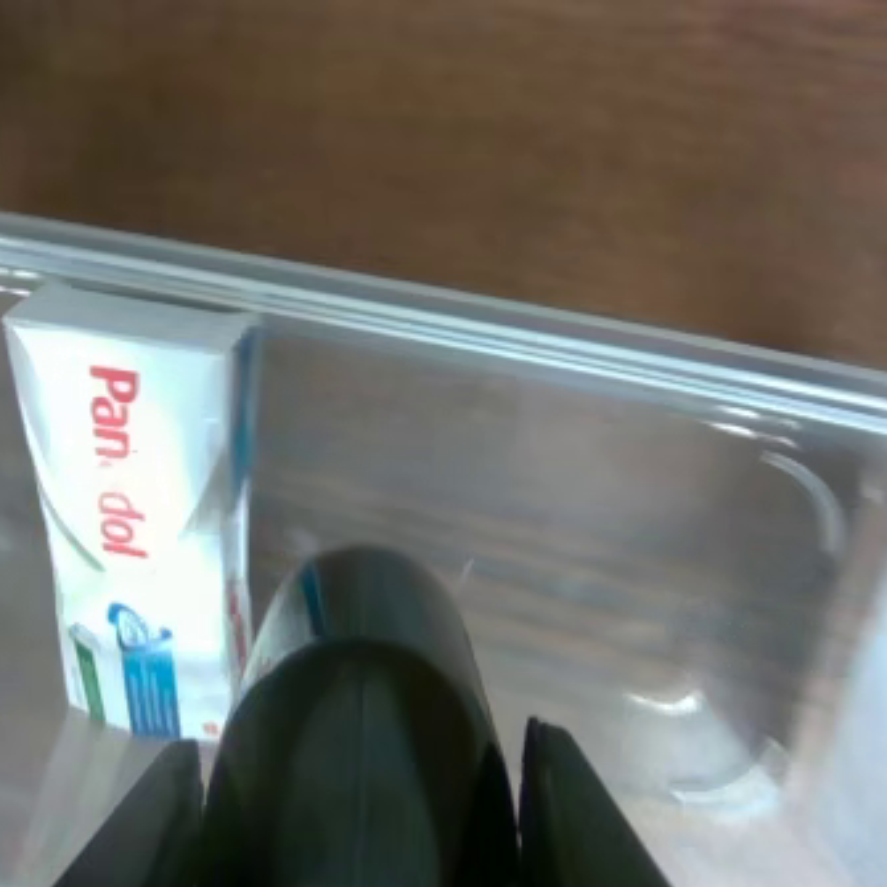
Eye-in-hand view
To be placed on the white carton near (133, 366), does the container near (806, 567) have to go down or up in the frame?
Options: up | down
Answer: up
Is the 2.6 inches opening of the gripper wide enough for the white carton near (133, 366)?
Options: Yes | No
Answer: Yes
To end up at the white carton near (133, 366), should the container near (806, 567) be nudged left or right?
Options: right | left
Answer: left
